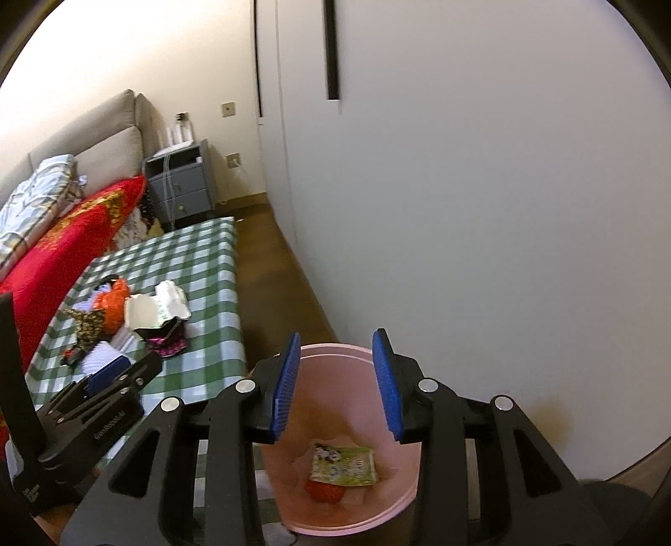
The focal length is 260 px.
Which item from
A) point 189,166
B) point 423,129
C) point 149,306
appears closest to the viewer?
point 423,129

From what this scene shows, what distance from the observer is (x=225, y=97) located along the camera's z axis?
1176 millimetres

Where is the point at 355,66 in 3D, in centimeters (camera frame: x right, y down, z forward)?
(2.3, -24.0, 22.5)

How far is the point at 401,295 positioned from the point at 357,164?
0.17 meters

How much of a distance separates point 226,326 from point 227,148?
1444 millimetres

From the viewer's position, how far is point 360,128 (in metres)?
0.27

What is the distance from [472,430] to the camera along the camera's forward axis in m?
0.06

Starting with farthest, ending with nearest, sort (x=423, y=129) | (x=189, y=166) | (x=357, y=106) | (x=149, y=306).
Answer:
(x=189, y=166), (x=149, y=306), (x=357, y=106), (x=423, y=129)

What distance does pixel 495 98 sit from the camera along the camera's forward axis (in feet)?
0.34

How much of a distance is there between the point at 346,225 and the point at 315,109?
21.6 cm

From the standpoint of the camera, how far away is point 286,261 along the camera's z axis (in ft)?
3.45

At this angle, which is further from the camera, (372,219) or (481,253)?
(372,219)

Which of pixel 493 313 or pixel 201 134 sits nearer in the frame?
pixel 493 313

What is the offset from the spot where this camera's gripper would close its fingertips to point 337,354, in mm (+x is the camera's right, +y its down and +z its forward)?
(2, 72, 214)

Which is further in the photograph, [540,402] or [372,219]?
[372,219]

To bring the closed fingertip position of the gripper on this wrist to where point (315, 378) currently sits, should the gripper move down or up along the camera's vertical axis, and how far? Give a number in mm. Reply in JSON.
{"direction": "down", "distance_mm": 115}

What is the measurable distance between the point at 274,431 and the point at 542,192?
6.33 inches

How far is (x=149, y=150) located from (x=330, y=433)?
1576mm

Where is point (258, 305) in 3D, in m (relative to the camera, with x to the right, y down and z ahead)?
(-0.265, 0.105, 0.864)

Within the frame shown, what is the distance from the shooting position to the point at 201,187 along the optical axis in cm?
112.5

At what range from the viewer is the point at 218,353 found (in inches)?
11.42

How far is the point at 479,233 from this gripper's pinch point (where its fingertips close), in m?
0.12

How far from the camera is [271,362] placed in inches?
3.58

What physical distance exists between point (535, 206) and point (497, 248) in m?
0.04

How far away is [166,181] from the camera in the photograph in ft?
3.37

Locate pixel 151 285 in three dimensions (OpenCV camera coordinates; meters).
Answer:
(-0.363, 0.019, 0.415)

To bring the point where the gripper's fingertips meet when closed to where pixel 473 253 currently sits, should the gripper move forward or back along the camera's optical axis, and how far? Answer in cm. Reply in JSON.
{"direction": "forward", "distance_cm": 3.8}
